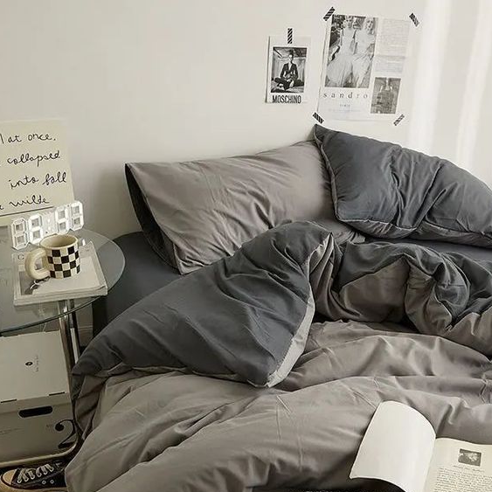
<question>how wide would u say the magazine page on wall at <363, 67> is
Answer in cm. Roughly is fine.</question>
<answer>Roughly 34 cm.</answer>
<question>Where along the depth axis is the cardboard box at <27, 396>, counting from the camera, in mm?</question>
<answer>It's about 2746 mm away.</answer>
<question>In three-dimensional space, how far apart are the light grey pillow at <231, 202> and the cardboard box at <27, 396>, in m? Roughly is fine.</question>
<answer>Roughly 0.81 m.</answer>
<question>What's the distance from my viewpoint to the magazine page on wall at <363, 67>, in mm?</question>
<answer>3291 mm or so.</answer>
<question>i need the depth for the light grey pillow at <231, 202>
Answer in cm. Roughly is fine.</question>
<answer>305 cm, roughly.</answer>
